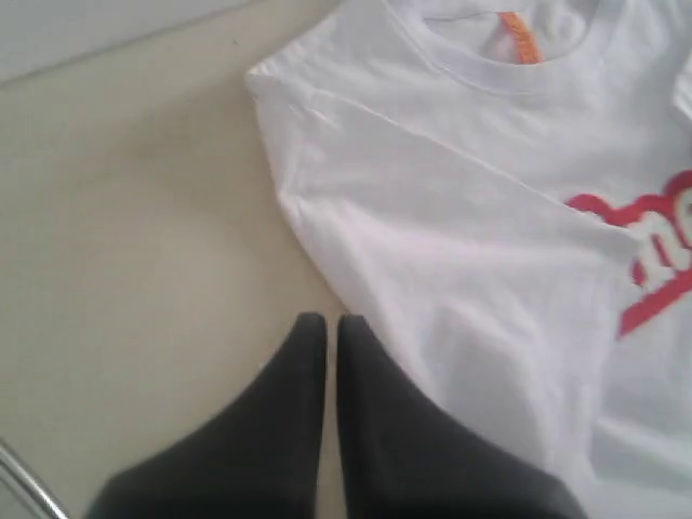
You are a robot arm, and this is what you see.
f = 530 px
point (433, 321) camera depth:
10.4 inches
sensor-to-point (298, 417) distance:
2.8 inches
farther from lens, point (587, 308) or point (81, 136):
Point (587, 308)
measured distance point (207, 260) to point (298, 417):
7.4 inches
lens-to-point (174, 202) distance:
10.0 inches
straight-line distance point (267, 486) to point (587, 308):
11.4 inches
